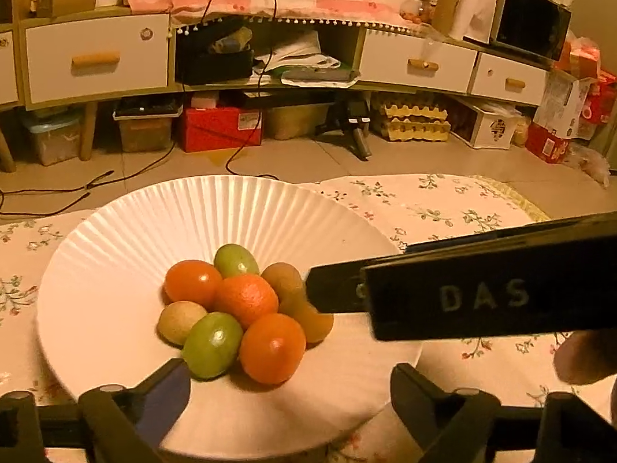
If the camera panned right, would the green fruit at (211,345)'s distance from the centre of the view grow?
Yes

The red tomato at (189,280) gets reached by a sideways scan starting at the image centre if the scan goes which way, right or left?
Left

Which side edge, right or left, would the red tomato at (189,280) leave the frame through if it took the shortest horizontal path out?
Left

